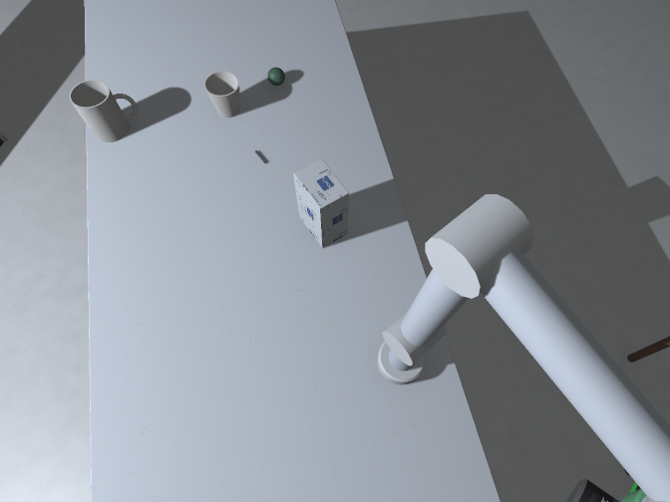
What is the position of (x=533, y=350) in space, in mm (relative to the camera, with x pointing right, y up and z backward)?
(175, -87, -411)

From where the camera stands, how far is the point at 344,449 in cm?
85.4

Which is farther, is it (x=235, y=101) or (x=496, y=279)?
(x=235, y=101)

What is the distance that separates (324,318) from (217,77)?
614mm

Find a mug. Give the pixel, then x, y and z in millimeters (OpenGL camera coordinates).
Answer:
(102, 115), at (-487, 287, -1074)

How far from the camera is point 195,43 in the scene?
1288mm

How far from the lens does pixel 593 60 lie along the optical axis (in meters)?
2.300

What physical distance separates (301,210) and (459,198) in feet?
3.623

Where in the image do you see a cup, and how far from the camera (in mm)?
[222,87], 1167 mm

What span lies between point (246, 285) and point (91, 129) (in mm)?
507

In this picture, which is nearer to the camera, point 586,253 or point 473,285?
point 473,285

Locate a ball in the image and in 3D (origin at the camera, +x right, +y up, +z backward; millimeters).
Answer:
(276, 76), at (-138, 422, -1191)

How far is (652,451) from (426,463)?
20.71 inches

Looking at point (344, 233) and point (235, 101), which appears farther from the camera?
point (235, 101)

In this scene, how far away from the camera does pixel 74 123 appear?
2.110 meters

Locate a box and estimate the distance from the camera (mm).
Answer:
[322, 202], 888 mm

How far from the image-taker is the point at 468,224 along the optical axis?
1.380ft

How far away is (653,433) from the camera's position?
0.371 meters

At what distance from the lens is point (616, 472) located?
1.490 metres

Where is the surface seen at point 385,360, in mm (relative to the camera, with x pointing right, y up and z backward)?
(94, -201, -887)

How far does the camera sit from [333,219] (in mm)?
948
